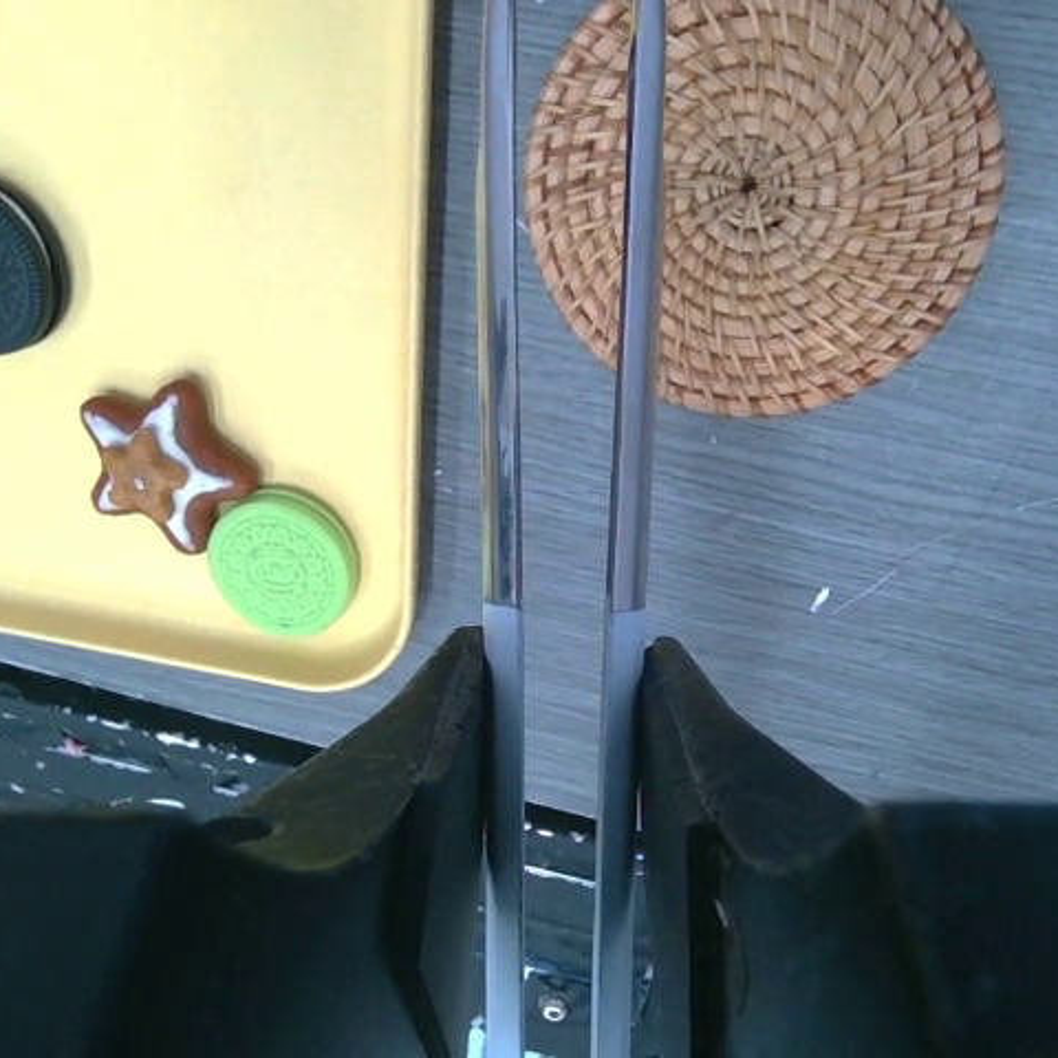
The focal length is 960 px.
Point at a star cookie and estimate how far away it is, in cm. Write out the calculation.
Pixel: (175, 472)
Edges: (156, 393), (188, 551)
Size in the image = √((188 − 156)² + (551 − 393)²) = 161 px
True size ≈ 4.6 cm
Depth = focal length × true size ÷ size in the image = 960 × 4.6 ÷ 161 = 27.4 cm
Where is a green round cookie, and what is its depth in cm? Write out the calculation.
Pixel: (285, 556)
Edges: (249, 500), (320, 629)
Size in the image = √((320 − 249)² + (629 − 500)²) = 147 px
True size ≈ 4.3 cm
Depth = focal length × true size ÷ size in the image = 960 × 4.3 ÷ 147 = 28.1 cm
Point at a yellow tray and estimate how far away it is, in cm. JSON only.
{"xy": [199, 131], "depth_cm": 23.4}
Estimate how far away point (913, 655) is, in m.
0.264
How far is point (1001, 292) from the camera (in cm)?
22.1
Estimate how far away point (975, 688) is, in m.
0.265
